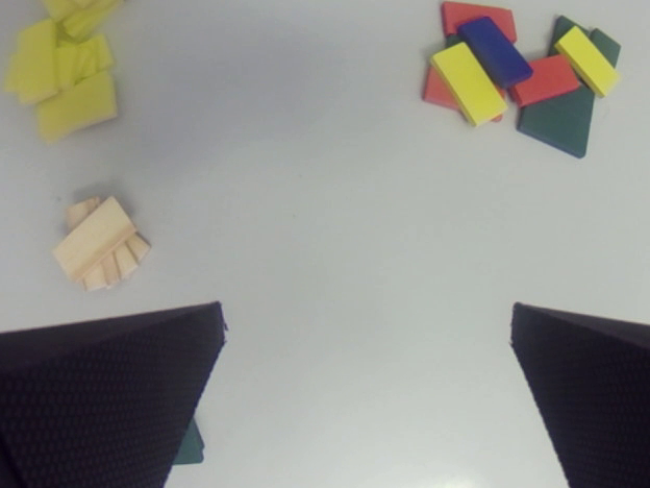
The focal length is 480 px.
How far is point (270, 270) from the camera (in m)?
0.21
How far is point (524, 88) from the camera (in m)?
0.24
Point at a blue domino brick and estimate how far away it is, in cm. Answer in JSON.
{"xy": [504, 64], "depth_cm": 23.2}
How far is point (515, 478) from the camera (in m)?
0.21
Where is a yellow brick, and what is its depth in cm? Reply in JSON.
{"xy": [481, 103], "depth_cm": 23.1}
